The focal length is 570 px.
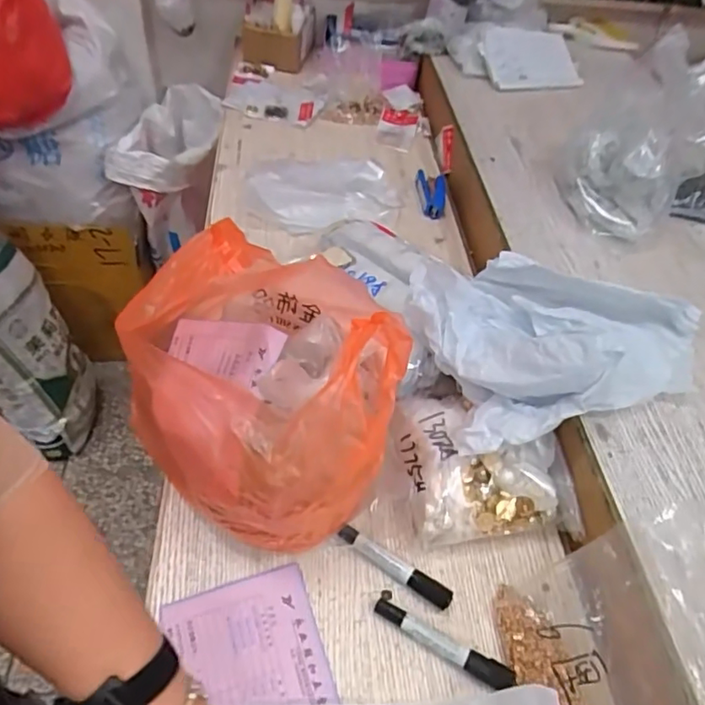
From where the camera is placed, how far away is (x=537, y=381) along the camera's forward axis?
573mm

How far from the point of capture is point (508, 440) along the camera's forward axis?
1.855 feet

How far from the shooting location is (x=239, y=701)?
49.2cm

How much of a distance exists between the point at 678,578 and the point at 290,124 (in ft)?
3.29

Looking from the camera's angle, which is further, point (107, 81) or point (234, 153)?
point (107, 81)

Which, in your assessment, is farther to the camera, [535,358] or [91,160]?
[91,160]

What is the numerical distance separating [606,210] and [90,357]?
134.0 centimetres

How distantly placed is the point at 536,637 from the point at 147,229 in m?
1.21

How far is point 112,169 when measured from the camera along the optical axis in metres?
1.20

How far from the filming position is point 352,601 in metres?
0.56

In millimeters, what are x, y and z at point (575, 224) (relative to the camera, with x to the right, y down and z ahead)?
(346, -198, 890)

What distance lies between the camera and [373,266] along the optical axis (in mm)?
748

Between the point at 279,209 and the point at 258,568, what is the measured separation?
0.59 metres

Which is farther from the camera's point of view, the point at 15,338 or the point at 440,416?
the point at 15,338

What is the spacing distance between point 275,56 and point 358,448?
1144 millimetres

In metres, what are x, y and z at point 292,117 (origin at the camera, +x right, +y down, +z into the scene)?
(-0.123, -0.478, 1.167)

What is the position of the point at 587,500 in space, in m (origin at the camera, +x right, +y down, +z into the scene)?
(0.241, 0.152, 0.587)

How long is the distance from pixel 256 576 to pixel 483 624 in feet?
0.74

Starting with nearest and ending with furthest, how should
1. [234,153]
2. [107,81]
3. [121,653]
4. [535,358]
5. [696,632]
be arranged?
[121,653] → [696,632] → [535,358] → [234,153] → [107,81]

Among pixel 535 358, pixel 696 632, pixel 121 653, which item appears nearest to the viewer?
pixel 121 653

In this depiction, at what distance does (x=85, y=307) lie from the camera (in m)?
1.47

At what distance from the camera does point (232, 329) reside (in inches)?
23.18

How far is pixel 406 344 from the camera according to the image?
0.51m
